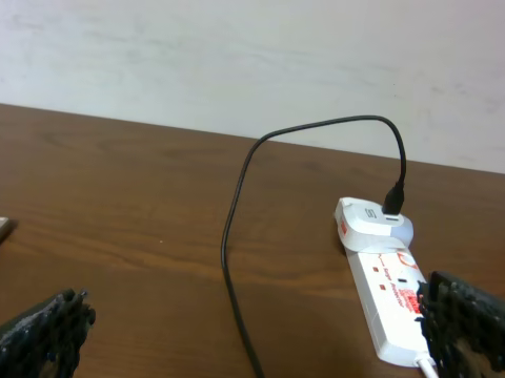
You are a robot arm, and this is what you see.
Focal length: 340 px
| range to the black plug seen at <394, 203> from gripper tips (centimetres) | 29.4 |
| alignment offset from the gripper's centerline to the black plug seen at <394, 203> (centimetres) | right by 15.2, down by 8.6 |
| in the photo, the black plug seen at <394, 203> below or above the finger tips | above |
